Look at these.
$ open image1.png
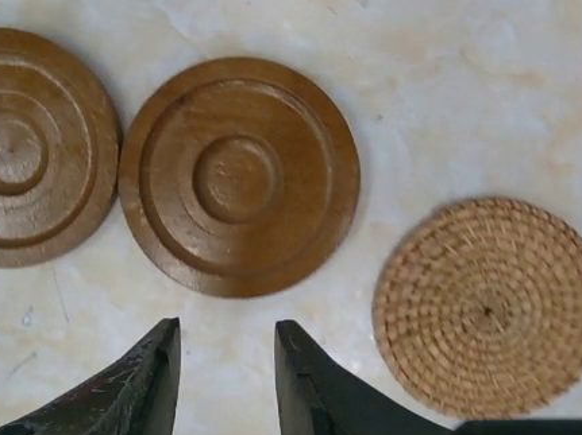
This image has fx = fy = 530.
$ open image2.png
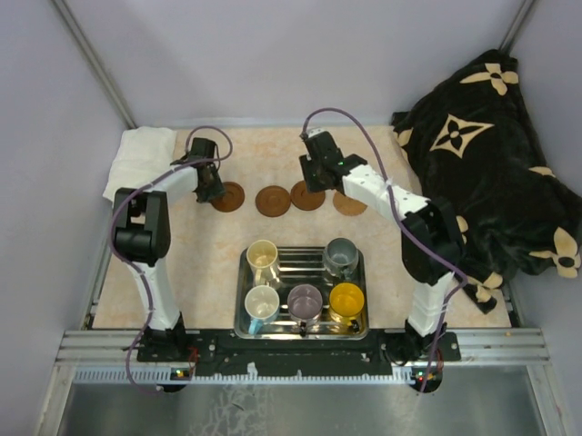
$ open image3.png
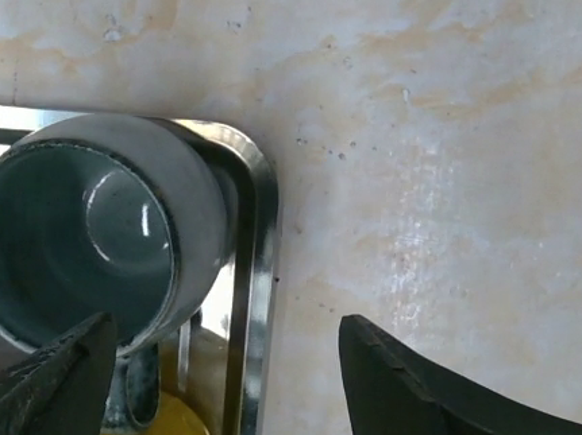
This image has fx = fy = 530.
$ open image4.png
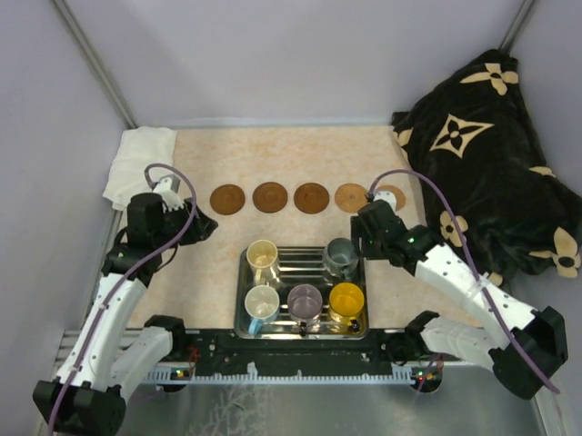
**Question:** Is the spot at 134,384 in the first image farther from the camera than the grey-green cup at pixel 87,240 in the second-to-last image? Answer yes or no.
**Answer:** no

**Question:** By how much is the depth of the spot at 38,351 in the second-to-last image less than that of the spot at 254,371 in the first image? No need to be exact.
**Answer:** 15 centimeters

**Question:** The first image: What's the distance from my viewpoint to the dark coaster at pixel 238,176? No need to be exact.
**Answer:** 24 centimeters

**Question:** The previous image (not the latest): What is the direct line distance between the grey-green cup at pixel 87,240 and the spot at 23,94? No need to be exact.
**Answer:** 8 centimeters

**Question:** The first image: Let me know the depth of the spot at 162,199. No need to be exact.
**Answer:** 24 centimeters

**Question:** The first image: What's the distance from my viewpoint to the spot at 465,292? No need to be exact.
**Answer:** 25 centimeters

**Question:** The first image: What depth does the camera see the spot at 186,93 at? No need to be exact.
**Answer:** 24 centimeters

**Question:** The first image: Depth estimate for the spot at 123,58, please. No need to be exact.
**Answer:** 24 centimeters

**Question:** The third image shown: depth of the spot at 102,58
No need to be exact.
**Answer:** 25 centimeters

